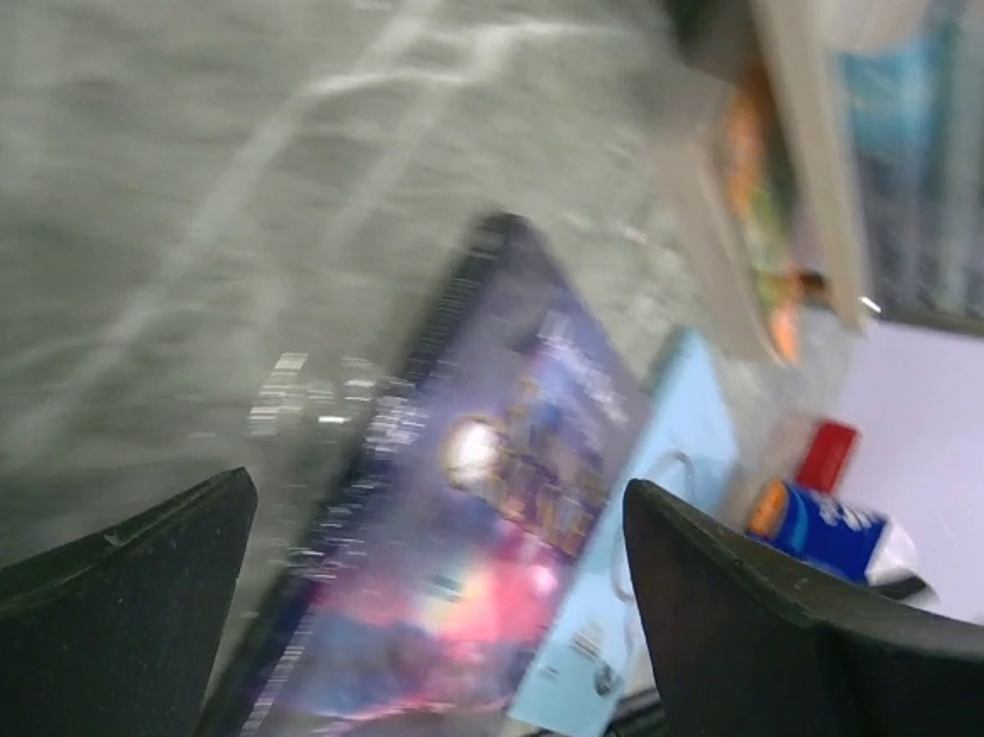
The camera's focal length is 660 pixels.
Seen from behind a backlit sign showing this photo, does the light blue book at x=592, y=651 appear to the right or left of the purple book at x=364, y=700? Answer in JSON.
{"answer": "left"}
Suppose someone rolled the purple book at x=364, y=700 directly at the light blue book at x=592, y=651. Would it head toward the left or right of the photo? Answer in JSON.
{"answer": "right"}
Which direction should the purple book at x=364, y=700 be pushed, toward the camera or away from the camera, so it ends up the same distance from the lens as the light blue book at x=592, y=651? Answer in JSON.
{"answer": "away from the camera"}
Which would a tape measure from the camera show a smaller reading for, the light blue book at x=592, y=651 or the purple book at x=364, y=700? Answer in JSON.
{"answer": "the purple book"}
